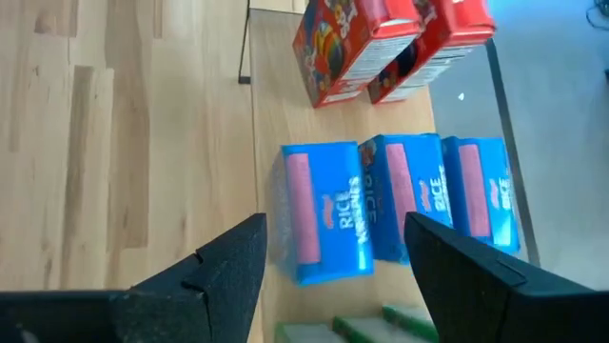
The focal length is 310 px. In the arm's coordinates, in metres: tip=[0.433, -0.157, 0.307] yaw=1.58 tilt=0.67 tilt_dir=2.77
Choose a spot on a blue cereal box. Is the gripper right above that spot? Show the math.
Blue cereal box: pixel (404, 177)
Spot straight below the gripper: (306, 231)
Error right in the image ≈ 0.055 m
Error up in the image ≈ 0.030 m
Image right, in the arm's axes = (cos(yaw), sin(yaw)) = (cos(1.58), sin(1.58)) = (-0.009, 1.000)
Image up, in the arm's axes = (-sin(yaw), cos(yaw)) = (-1.000, -0.009)
Move = error right × image right + error up × image up = 0.055 × (-0.009, 1.000) + 0.030 × (-1.000, -0.009) = (-0.030, 0.055) m
Target = tip + move = (0.433, -0.157) + (-0.030, 0.055) = (0.403, -0.102) m
Length of the move = √((-0.030)² + 0.055²) = 0.063 m
Lined up (within 0.02 m)? 0.063 ≥ 0.02, so no
